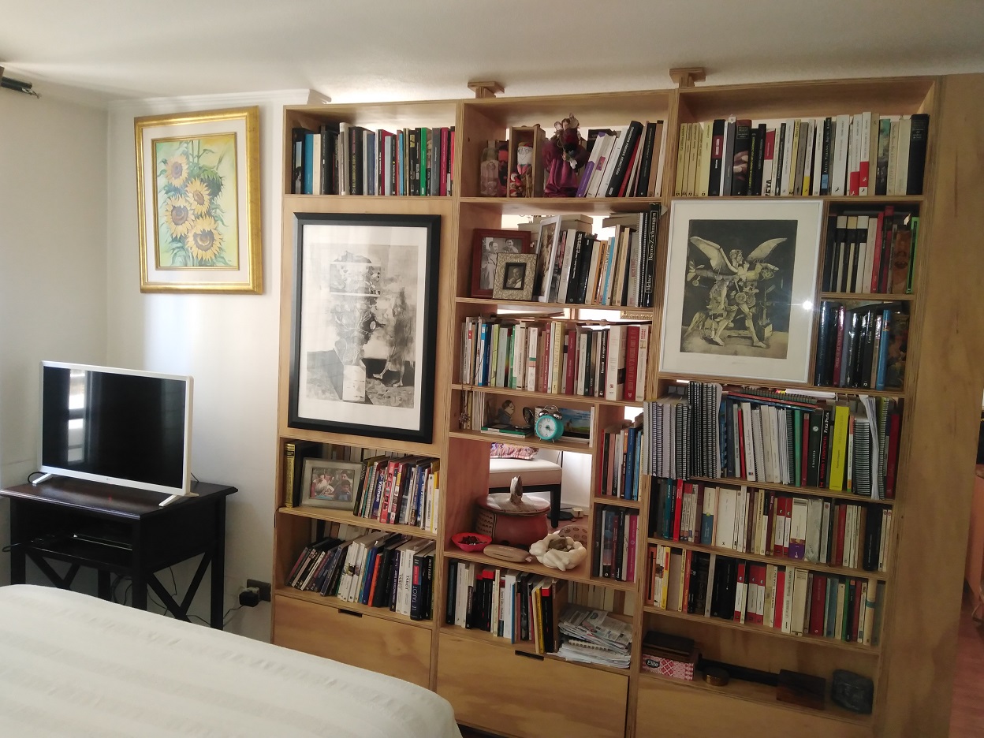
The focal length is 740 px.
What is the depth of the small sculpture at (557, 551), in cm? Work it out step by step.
Opposite edges: (529, 551), (587, 551)
Actual size ≈ 19.4 cm
Size in the image = 587 - 529 = 58 px
Depth = focal length × actual size / size in the image = 740 × 19.4 / 58 = 247.5 cm
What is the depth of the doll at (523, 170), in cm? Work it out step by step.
Opposite edges: (523, 142), (521, 196)
Actual size ≈ 17.9 cm
Size in the image = √((523 - 521)² + (196 - 142)²) = 54 px
Depth = focal length × actual size / size in the image = 740 × 17.9 / 54 = 245.3 cm
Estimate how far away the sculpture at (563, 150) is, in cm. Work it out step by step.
Opposite edges: (571, 114), (571, 197)
Actual size ≈ 26.6 cm
Size in the image = 197 - 114 = 83 px
Depth = focal length × actual size / size in the image = 740 × 26.6 / 83 = 237.2 cm
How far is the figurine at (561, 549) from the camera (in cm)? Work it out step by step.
Opposite edges: (532, 543), (582, 560)
Actual size ≈ 17.8 cm
Size in the image = √((582 - 532)² + (560 - 543)²) = 53 px
Depth = focal length × actual size / size in the image = 740 × 17.8 / 53 = 248.5 cm
